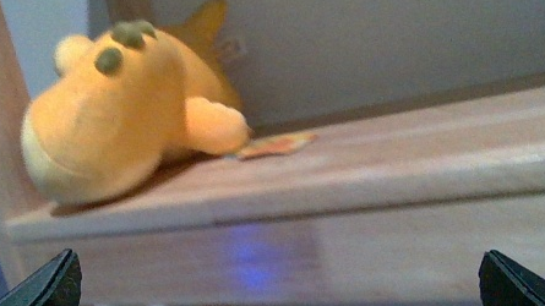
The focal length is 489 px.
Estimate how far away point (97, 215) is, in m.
0.348
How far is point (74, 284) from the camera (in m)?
0.096
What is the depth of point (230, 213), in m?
0.305
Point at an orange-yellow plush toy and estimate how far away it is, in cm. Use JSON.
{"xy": [128, 111], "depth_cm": 34.9}
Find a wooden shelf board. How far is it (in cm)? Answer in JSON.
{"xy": [420, 179], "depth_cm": 25.4}
